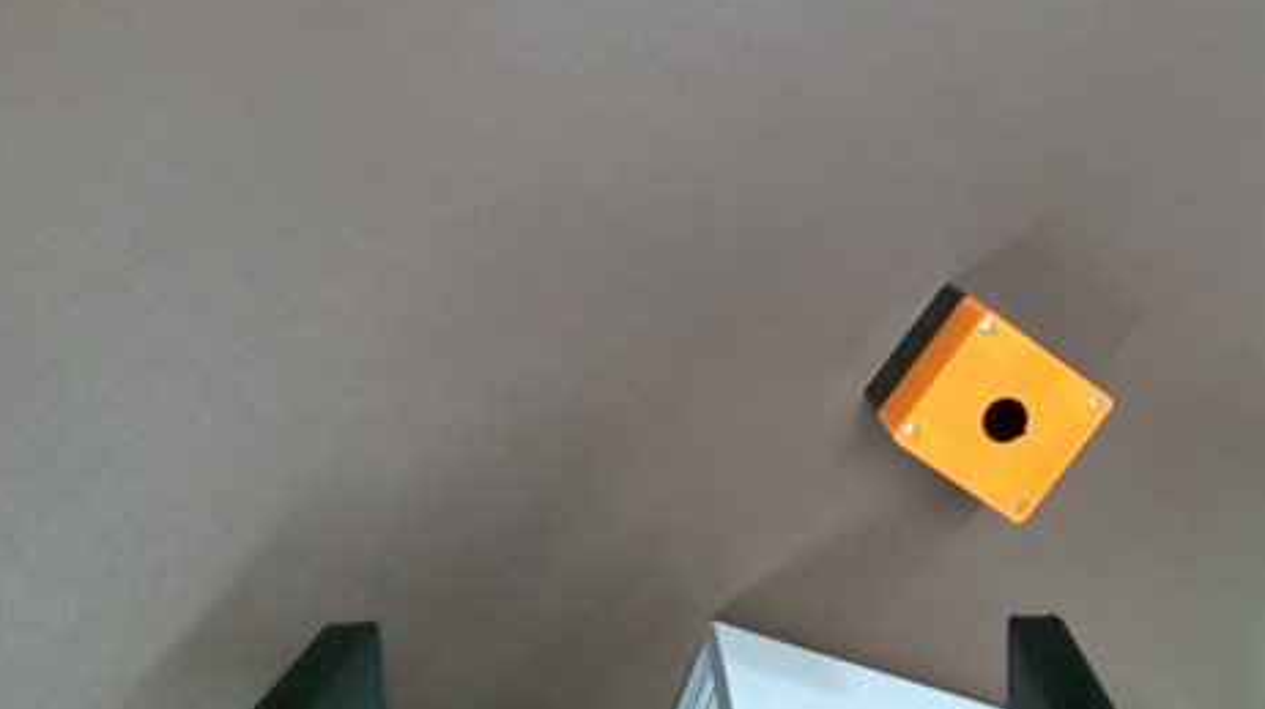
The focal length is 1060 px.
the orange box @ (973, 398)_width: 95mm
the orange box @ (973, 398) camera range: 472mm
